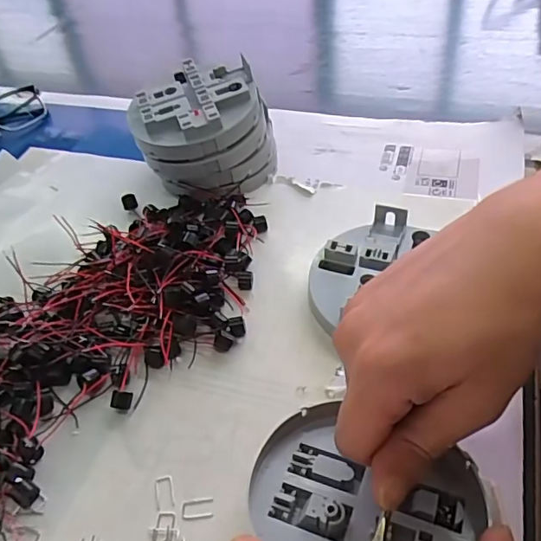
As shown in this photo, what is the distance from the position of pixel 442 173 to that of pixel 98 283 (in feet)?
0.917

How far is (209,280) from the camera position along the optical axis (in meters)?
0.349

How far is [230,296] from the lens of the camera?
353mm

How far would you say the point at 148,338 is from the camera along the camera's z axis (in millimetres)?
329

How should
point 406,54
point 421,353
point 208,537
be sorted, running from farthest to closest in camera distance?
1. point 406,54
2. point 208,537
3. point 421,353

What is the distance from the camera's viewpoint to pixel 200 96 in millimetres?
401

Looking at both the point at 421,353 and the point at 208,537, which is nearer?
the point at 421,353

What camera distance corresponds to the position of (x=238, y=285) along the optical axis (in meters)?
0.362

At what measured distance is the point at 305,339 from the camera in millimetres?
331

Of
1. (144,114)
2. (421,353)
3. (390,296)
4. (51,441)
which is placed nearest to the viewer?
(421,353)

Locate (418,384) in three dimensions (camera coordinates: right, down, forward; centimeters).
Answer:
(5.8, 4.5, 20.6)

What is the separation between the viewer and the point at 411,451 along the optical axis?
218 millimetres

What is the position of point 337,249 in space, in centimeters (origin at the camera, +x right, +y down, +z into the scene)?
(4.4, -1.4, 34.8)

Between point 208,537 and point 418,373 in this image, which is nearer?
point 418,373

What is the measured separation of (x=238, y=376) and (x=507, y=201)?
178 millimetres

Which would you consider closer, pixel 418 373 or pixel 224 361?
pixel 418 373

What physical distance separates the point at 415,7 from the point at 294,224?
1.432 ft

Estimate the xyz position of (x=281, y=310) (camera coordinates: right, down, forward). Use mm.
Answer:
(7, 26, 350)

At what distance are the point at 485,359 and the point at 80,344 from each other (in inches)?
9.31

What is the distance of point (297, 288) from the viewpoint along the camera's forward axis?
36.2 cm

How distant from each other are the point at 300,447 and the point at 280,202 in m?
0.206

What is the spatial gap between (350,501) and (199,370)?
0.403ft

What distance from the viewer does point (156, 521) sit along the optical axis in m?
0.264
